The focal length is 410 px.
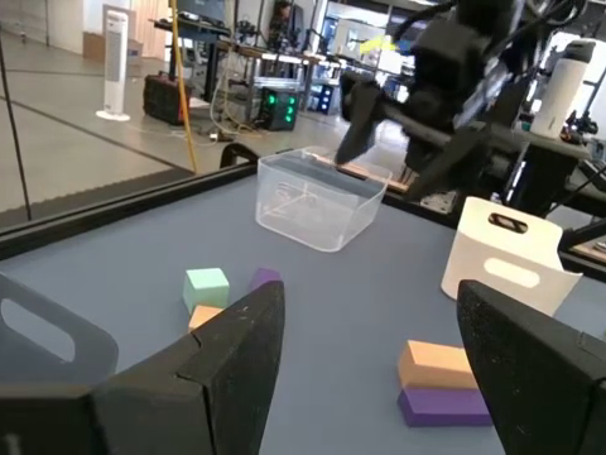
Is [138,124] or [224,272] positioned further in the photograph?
[138,124]

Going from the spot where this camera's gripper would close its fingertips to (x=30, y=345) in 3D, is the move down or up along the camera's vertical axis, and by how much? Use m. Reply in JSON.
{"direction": "down", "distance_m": 0.044}

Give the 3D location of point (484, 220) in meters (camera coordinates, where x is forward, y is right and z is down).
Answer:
(0.583, 0.267, -0.010)

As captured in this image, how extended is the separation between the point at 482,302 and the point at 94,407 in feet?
0.253

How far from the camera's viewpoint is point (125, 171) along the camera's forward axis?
2.811 metres

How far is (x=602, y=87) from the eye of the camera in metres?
3.112

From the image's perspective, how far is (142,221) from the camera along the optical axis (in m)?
0.487

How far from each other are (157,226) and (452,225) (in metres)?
0.470

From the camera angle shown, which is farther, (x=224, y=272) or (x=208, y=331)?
(x=224, y=272)

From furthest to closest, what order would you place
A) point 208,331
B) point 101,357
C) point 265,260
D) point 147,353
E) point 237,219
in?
1. point 237,219
2. point 265,260
3. point 147,353
4. point 101,357
5. point 208,331

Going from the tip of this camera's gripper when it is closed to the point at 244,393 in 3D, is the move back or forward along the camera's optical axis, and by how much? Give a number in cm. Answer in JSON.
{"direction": "back", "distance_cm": 3.4}

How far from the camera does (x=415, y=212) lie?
0.706 meters

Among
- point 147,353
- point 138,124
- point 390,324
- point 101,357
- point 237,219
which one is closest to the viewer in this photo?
point 101,357

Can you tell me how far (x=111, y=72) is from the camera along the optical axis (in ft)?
12.024

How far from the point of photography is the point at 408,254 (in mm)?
553

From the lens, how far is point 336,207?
1.587 feet

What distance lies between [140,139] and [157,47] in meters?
1.941

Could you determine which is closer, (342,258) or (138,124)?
(342,258)

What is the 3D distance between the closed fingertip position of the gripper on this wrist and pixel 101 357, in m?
0.154

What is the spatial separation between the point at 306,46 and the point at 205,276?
4.279m

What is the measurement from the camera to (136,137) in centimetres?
346.6

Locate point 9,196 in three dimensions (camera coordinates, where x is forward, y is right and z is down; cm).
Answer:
(221.0, -151.0, -15.9)

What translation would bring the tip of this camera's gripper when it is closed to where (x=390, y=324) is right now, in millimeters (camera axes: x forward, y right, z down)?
(290, 69, 75)

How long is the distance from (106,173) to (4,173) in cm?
51.9

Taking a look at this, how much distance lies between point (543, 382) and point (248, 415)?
0.053 m

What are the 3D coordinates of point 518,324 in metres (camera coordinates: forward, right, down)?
(0.074, 0.041, 0.018)

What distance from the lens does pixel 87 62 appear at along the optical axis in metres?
5.330
